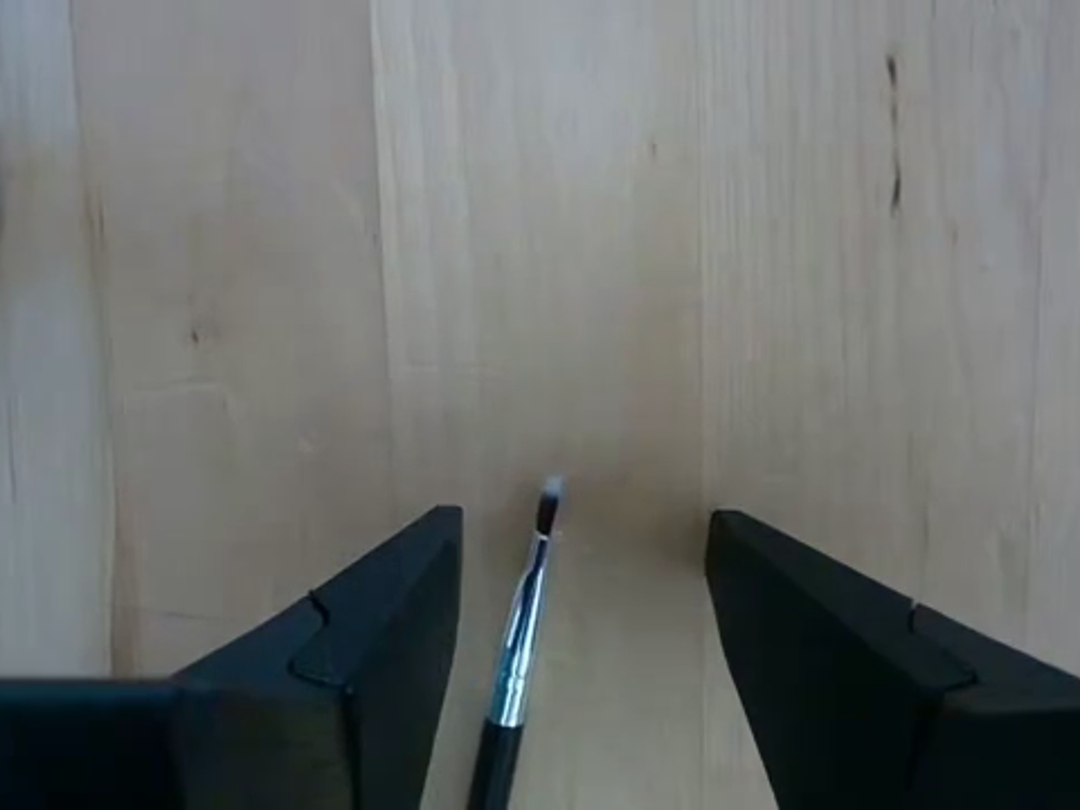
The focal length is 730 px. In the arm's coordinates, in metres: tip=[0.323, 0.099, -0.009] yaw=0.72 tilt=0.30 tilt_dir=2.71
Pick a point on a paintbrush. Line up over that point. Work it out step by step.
Paintbrush: at (523, 631)
Going straight down, the gripper lands at: (585, 535)
Error right in the picture ≈ -0.010 m
Error up in the picture ≈ -0.016 m
Picture right, in the arm's axes = (cos(yaw), sin(yaw)) = (cos(0.72), sin(0.72)) = (0.752, 0.659)
Picture up, in the arm's axes = (-sin(yaw), cos(yaw)) = (-0.659, 0.752)
Move = error right × picture right + error up × picture up = -0.010 × (0.752, 0.659) + (-0.016) × (-0.659, 0.752) = (0.003, -0.019) m
Target = tip + move = (0.323, 0.099) + (0.003, -0.019) = (0.326, 0.080) m
Length of the move = √(0.003² + (-0.019)²) = 0.019 m
Lined up before moving (within 0.02 m)? 0.019 < 0.02, so yes
